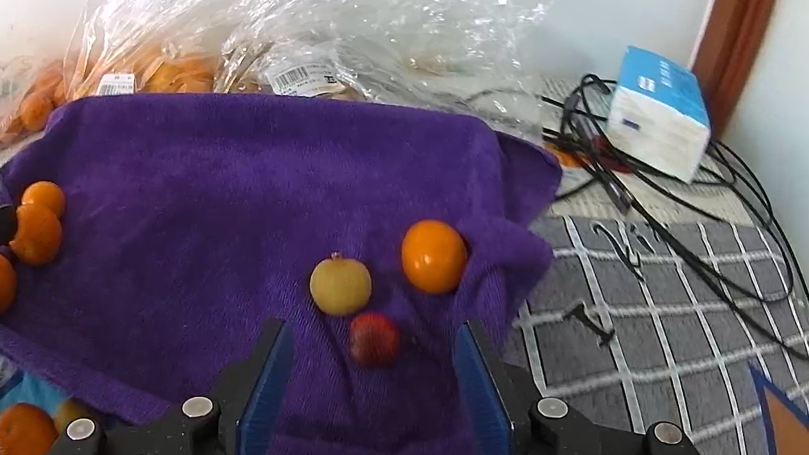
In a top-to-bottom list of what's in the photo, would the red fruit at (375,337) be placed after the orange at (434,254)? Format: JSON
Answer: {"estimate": "yes"}
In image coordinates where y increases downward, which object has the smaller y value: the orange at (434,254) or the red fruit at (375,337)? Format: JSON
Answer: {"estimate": "the orange"}
